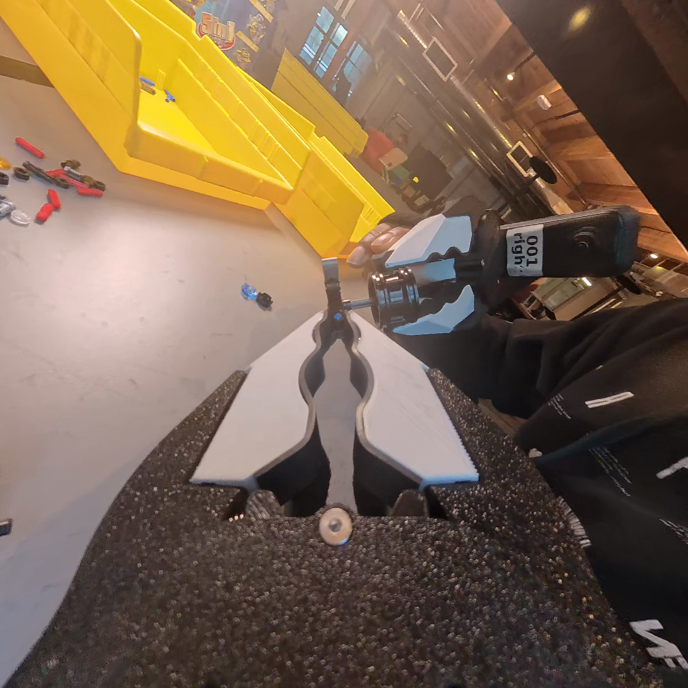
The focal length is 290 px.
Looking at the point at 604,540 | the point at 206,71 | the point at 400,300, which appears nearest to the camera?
the point at 400,300

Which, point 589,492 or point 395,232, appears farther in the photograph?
point 589,492

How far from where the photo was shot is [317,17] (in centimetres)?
365.2

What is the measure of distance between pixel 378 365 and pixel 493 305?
0.199 m

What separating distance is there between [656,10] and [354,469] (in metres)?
4.365

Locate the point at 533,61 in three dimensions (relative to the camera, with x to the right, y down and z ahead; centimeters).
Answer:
(260.3, -389.5, 397.4)

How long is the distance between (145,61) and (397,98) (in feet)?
18.035

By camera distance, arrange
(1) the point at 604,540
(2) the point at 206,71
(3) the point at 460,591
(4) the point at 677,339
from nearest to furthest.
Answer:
(3) the point at 460,591 → (1) the point at 604,540 → (4) the point at 677,339 → (2) the point at 206,71

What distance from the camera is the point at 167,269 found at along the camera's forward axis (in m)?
0.223

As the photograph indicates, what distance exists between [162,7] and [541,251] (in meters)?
0.566

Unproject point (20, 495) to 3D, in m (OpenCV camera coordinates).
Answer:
(-0.118, 0.055, 0.106)

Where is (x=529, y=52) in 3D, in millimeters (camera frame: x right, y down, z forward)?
(2448, -3848, 3810)

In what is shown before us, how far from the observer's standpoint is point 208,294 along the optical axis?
0.235 metres

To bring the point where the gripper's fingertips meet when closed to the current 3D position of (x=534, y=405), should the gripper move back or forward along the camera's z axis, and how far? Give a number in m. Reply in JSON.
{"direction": "forward", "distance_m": 0.228}

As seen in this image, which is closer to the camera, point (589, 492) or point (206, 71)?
point (589, 492)

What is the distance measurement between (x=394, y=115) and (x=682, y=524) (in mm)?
5766

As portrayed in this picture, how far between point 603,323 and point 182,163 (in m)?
0.492

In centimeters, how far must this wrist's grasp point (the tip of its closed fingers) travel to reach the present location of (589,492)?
24.2

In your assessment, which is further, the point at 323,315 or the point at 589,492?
the point at 589,492

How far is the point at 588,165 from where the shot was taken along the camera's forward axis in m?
4.729

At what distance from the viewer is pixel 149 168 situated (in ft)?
0.873

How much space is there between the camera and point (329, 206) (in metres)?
0.413

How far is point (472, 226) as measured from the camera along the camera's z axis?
0.686 ft

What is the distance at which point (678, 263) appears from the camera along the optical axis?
448.1 cm

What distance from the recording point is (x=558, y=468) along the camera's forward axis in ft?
0.833

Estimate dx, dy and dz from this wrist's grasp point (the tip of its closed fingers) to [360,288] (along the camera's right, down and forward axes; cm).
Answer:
(2.8, -7.7, 32.5)

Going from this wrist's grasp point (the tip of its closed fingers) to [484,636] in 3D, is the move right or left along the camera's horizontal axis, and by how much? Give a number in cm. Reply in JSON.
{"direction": "right", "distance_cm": 2.0}
